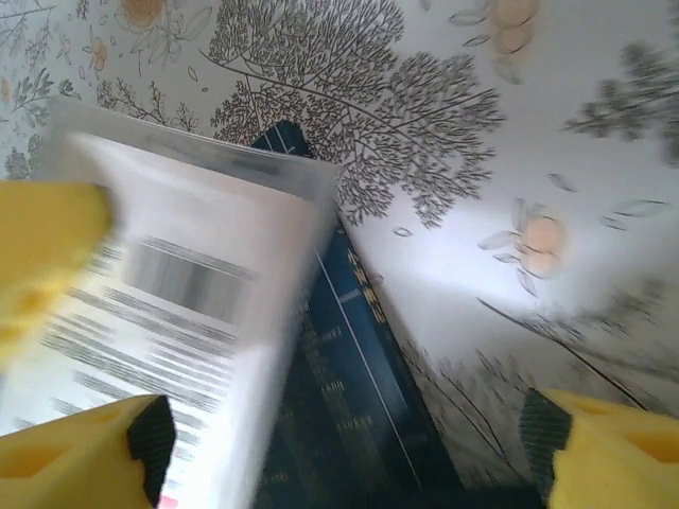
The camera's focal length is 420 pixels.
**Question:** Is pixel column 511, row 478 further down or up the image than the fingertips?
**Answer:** Pixel column 511, row 478 is further down in the image.

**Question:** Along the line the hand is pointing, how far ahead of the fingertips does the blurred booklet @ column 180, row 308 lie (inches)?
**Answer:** In the pointing direction, the distance still to close between the jaws and the blurred booklet @ column 180, row 308 is 0.9 inches.

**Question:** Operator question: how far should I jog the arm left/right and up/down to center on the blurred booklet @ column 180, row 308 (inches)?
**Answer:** The gripper is lined up with the blurred booklet @ column 180, row 308 once it moves 1.7 inches left and 0.5 inches up.

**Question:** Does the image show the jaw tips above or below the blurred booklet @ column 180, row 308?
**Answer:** The jaw tips appear below the blurred booklet @ column 180, row 308 in the image.

